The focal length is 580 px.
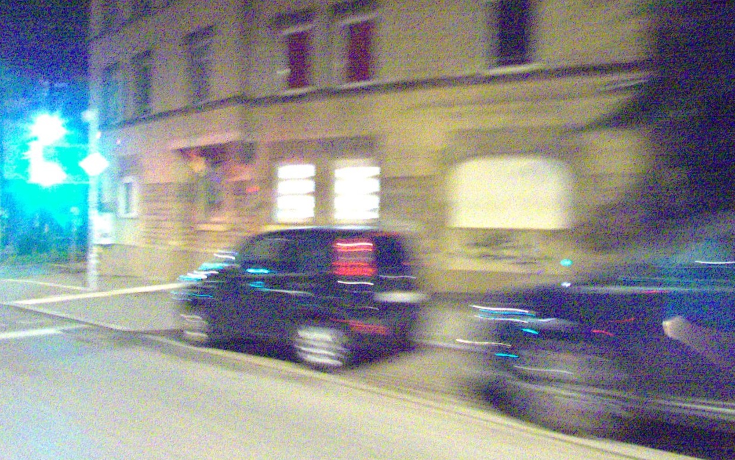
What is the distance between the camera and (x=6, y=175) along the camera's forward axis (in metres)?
28.8

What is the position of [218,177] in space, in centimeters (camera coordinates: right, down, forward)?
(-414, -141, 1608)

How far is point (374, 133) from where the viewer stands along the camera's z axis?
12.8 meters

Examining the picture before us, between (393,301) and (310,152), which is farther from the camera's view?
(310,152)

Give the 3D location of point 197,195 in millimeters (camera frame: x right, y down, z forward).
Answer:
(-4823, -970, 16495)

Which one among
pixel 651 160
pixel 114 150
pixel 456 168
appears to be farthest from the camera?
pixel 114 150

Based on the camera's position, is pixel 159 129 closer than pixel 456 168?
No

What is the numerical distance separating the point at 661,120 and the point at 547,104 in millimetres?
3262

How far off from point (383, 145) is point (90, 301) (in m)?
7.14

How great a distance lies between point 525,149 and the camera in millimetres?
11329

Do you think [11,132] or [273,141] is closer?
[273,141]

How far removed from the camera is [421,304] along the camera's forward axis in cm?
670

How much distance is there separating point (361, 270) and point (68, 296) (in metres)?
10.5

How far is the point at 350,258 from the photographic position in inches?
241

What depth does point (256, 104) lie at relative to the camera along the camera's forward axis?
1444 cm

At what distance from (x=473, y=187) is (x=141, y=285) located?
9620mm

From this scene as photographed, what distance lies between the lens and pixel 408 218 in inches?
488

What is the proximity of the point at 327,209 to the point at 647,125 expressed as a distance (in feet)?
24.2

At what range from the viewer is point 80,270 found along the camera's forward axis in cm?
2396

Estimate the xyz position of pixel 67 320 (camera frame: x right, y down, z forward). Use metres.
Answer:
(-5.23, 1.53, 10.17)

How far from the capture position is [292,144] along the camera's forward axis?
14.0m

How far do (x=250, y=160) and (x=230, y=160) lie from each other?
54cm

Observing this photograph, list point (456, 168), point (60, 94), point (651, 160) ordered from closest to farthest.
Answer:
point (651, 160) → point (456, 168) → point (60, 94)
